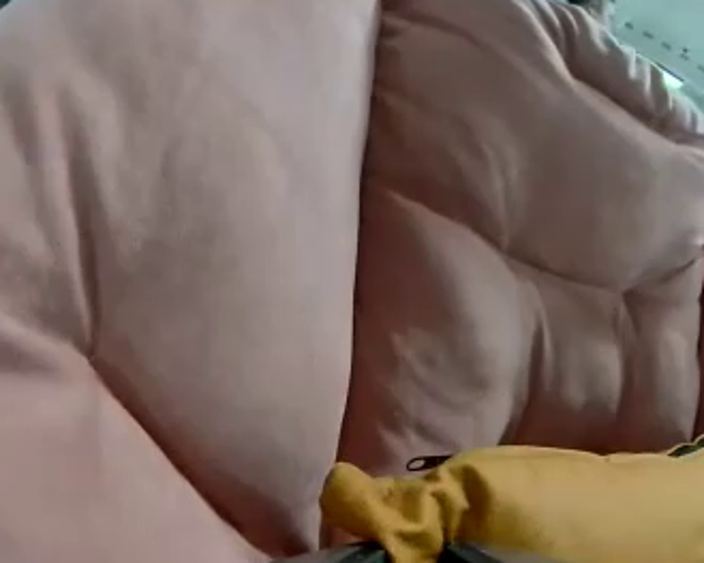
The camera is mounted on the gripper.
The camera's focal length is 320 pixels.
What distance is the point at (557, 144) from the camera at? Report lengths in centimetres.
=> 17.1
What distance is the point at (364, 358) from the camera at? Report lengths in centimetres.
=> 15.9
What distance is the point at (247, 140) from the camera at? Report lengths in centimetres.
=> 9.8
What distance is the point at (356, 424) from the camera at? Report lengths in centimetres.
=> 15.2
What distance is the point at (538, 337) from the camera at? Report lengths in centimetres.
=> 18.1
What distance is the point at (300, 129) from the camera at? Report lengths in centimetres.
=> 11.7
